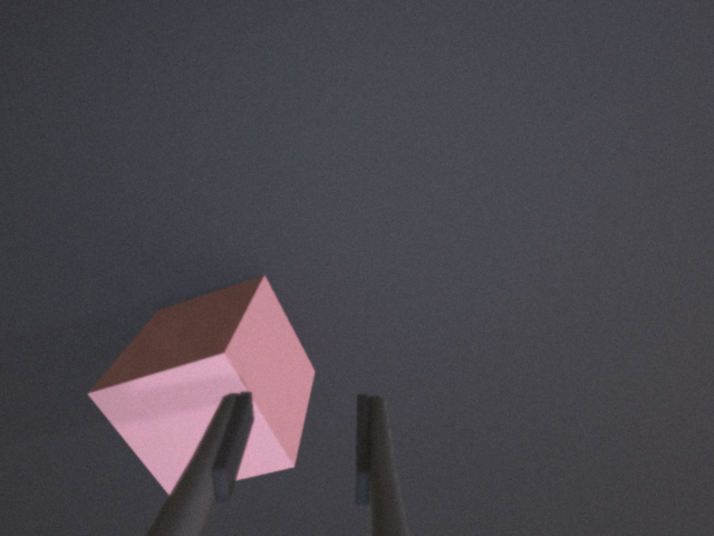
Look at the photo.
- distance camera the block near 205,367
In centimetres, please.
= 11.1
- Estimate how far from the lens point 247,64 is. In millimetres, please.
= 117
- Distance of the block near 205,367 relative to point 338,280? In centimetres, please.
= 4.9
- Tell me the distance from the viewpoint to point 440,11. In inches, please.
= 4.3
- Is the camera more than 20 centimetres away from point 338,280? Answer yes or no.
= no
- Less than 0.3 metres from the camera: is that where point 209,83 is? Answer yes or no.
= yes
